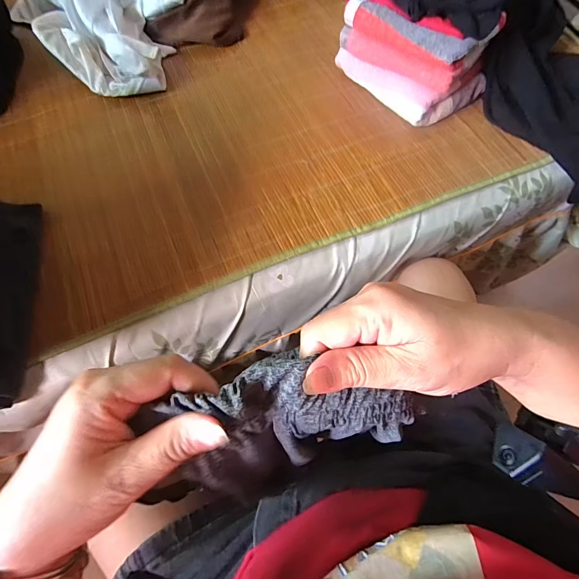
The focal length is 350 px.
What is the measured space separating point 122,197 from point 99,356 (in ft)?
0.74

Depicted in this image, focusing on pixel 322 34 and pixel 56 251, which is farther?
pixel 322 34

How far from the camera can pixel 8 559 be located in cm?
16.2

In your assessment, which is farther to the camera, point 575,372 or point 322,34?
point 322,34

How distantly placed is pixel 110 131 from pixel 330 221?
0.39 meters

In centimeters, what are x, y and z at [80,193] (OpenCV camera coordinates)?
(-30.0, -14.0, 51.4)

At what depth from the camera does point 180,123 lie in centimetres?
56.4

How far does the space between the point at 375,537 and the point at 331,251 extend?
0.31 metres

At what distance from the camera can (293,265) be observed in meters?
0.46

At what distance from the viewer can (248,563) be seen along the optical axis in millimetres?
325

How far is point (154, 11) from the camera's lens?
1.992 feet

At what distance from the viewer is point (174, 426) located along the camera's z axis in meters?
0.18

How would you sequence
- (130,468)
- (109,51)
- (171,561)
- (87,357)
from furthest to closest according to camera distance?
(109,51), (87,357), (171,561), (130,468)

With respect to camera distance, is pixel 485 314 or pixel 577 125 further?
pixel 577 125

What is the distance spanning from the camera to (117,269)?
1.513ft

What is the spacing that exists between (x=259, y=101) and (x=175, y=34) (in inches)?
9.19

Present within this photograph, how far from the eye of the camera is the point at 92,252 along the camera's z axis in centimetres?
47.1

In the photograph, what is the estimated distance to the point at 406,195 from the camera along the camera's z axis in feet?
1.56

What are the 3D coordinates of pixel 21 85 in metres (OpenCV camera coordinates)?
(-0.473, -0.364, 0.626)

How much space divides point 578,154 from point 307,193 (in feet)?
1.30

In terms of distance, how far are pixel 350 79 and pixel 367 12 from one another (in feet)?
0.36

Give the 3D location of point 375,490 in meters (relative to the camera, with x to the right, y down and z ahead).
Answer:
(0.083, 0.191, 0.343)

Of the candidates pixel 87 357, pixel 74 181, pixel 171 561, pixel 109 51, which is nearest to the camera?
pixel 171 561
